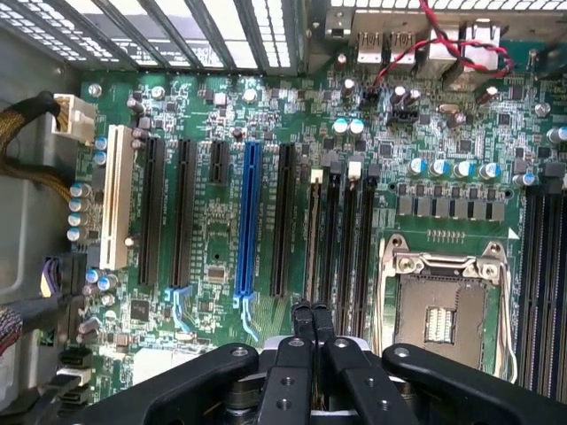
[INFO] the motherboard at (213, 221) depth value: 21.5 centimetres
[INFO] estimated 3D distance, the surface at (183, 343) to the motherboard at (213, 221): 7.9 centimetres
[INFO] d_depth(the surface at (388, 182), the surface at (62, 305)): 3.7 centimetres
[INFO] sensor-to-empty processor socket at (443, 301) distance: 20.1 centimetres
[INFO] closer to camera (the surface at (414, 359) vs the surface at (183, 343)): the surface at (414, 359)
[INFO] distance from camera to the surface at (57, 391): 20.0 centimetres
[INFO] the surface at (163, 266) distance to camera: 21.7 centimetres
